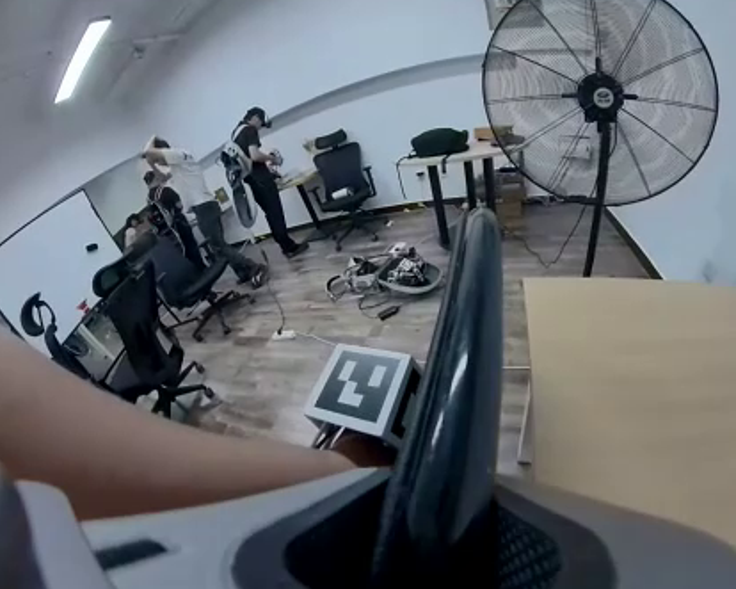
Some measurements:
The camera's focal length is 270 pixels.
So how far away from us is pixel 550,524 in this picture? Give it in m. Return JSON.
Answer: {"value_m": 0.047}
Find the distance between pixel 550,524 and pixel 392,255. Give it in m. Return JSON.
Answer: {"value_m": 2.117}
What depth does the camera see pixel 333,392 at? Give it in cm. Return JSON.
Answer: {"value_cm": 18.8}
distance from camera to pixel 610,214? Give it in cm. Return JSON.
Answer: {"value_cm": 179.9}
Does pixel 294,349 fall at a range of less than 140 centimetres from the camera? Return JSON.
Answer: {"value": false}
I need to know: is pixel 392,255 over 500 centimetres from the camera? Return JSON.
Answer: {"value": false}
